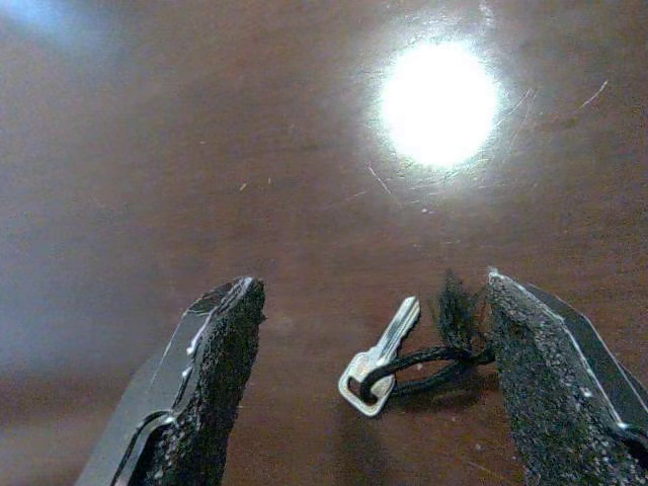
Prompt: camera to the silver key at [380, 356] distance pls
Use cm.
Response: About 14.3 centimeters

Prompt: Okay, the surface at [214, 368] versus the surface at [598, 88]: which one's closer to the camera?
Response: The surface at [214, 368]

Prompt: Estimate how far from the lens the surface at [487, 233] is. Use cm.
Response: About 13.8 centimeters

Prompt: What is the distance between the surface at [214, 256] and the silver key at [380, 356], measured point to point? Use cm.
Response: About 8.7 centimeters

